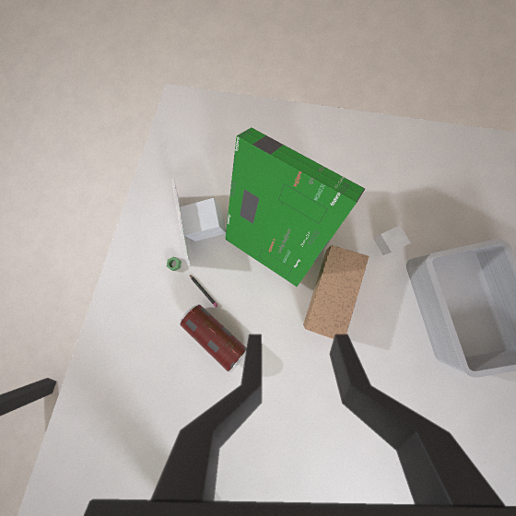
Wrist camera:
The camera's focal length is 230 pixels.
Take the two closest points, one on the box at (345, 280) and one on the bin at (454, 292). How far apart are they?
8 cm.
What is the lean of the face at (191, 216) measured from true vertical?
90 degrees.
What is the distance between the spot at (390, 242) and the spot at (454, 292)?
15 cm.
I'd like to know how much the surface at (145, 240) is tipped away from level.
0 degrees.
